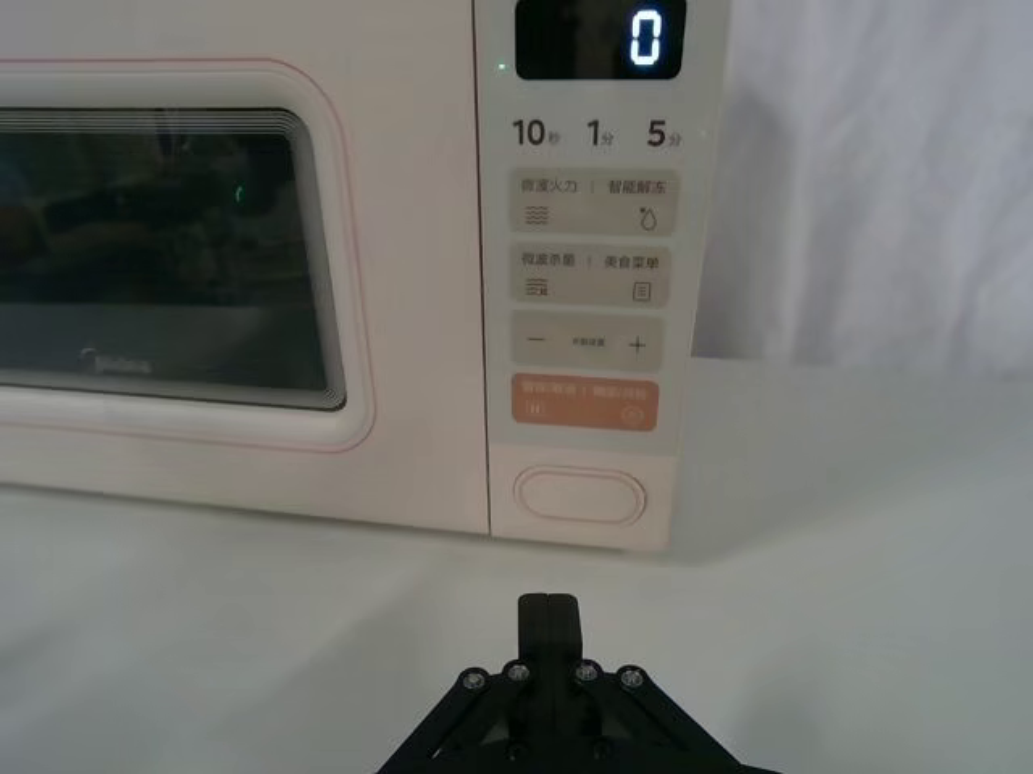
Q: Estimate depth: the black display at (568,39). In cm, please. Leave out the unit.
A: 20
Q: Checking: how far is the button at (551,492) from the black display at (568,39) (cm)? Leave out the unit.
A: 17
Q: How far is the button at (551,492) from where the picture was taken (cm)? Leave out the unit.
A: 28
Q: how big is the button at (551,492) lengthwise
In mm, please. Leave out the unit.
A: 57
